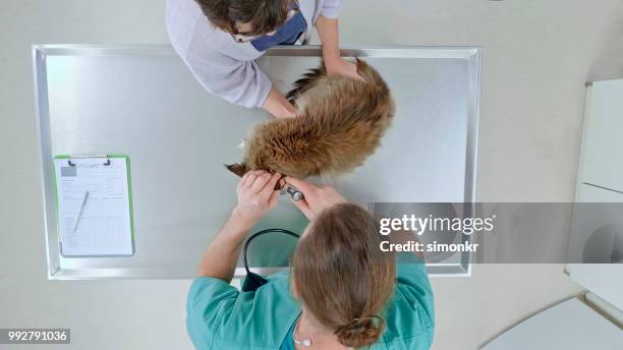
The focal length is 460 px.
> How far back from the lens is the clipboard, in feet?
It's 4.7 ft away.
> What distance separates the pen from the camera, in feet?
That's 4.7 ft.
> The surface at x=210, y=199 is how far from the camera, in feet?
I'd estimate 4.7 ft.
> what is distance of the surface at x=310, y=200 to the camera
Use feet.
It's roughly 4.3 ft from the lens.
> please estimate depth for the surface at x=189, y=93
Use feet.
4.6 ft.
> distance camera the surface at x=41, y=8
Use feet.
I'd estimate 6.5 ft.
